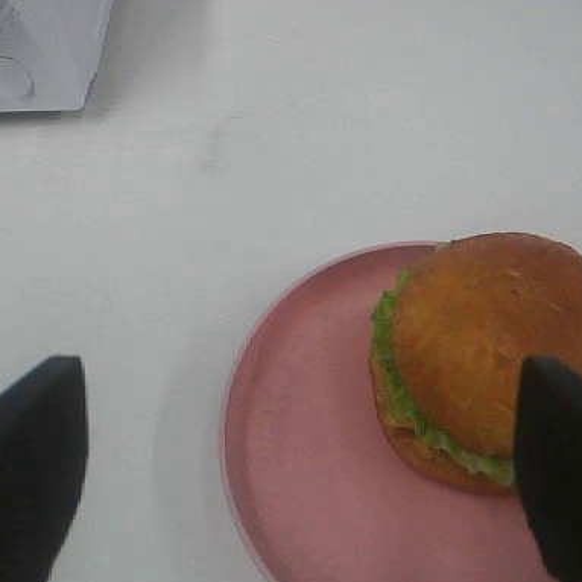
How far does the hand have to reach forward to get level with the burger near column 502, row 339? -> About 6.1 in.
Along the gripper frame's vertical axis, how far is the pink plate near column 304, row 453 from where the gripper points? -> 6.5 in down.
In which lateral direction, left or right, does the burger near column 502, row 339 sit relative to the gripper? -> Right.
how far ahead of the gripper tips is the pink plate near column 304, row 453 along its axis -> About 7.8 in.
